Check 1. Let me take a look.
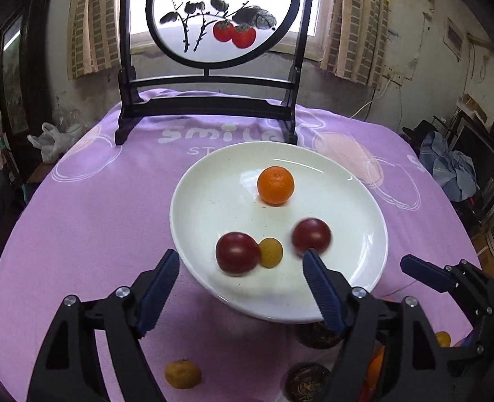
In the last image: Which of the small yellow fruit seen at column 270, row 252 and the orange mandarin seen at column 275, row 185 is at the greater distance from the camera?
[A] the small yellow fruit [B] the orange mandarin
B

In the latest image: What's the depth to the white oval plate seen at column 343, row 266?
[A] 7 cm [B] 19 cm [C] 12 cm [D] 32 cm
B

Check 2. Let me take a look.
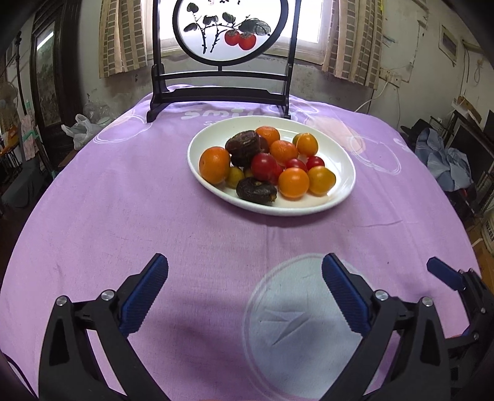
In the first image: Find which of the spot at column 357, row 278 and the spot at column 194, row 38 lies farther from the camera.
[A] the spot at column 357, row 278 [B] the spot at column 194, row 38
B

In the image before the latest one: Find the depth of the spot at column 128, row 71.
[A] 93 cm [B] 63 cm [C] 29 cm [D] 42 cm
C

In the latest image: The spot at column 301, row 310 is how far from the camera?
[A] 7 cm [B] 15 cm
B

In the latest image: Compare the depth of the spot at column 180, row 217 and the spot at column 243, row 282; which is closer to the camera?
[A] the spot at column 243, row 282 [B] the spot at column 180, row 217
A

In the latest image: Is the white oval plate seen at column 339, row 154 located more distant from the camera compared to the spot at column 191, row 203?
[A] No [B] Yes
B

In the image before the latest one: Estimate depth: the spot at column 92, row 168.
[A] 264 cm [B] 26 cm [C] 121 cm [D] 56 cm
B

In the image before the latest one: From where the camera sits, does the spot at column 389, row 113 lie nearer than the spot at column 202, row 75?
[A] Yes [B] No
B

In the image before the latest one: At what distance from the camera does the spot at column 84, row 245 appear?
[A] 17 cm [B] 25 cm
A

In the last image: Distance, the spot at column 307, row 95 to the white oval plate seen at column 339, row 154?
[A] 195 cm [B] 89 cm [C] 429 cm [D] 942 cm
B

